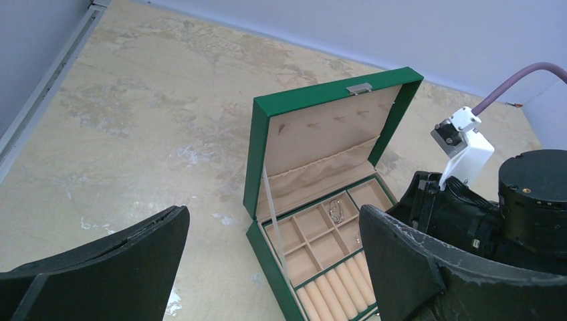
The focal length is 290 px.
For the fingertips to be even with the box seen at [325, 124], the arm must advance nineteen centimetres.
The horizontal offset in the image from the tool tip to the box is five centimetres to the right.
